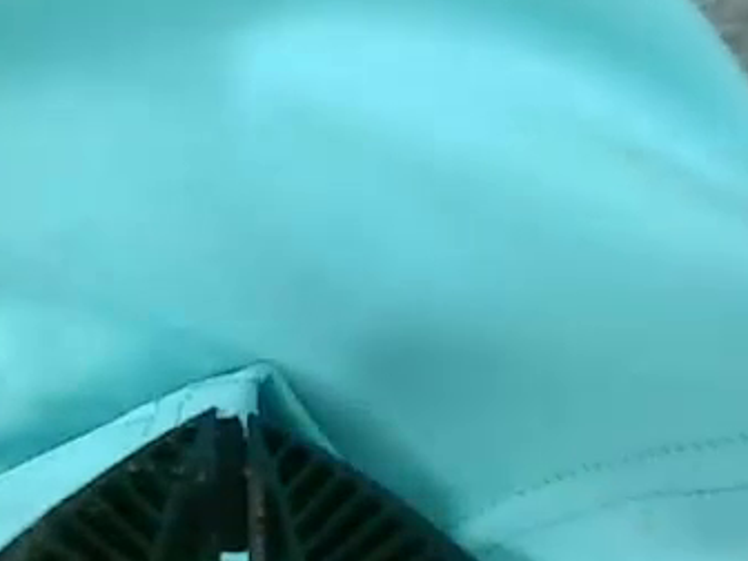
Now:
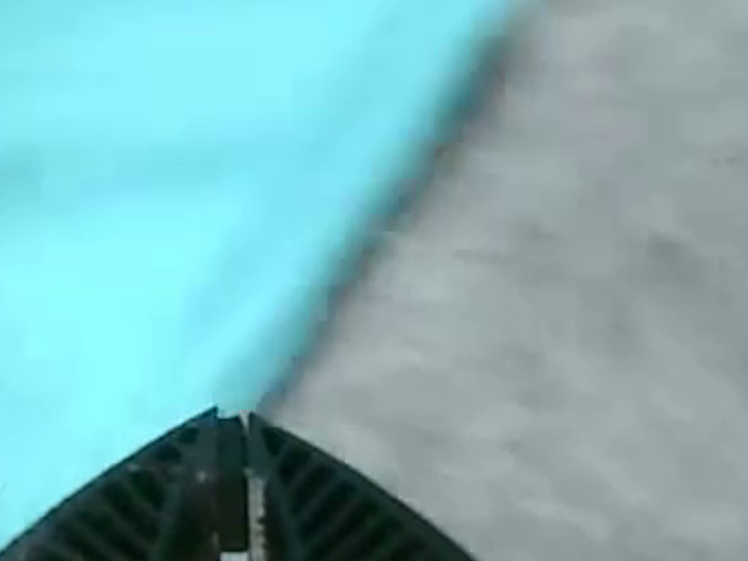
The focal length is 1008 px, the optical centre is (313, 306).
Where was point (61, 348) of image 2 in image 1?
hidden
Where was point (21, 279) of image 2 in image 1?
hidden
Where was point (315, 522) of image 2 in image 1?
on the gripper
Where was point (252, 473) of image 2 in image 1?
on the gripper
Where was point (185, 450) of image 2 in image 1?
on the gripper
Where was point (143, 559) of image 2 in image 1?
on the gripper
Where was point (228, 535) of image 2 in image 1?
on the gripper
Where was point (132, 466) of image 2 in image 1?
on the gripper
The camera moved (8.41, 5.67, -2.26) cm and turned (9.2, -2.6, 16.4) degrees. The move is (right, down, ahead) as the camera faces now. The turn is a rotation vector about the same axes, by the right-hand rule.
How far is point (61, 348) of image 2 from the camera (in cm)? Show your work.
Match in image 1: hidden, so can't triangulate
Depth by eye ≈ 21.1 cm
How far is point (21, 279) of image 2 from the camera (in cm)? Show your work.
Match in image 1: hidden, so can't triangulate
Depth by eye ≈ 20.6 cm
